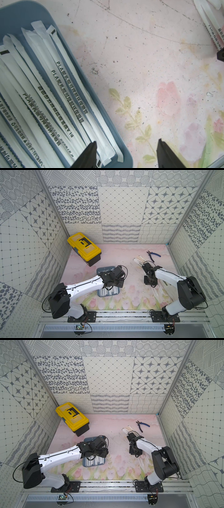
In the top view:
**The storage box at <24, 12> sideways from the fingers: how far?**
14.2 cm to the left.

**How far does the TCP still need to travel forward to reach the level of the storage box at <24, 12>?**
Around 11.4 cm.

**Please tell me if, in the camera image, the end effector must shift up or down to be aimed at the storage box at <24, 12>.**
Up.

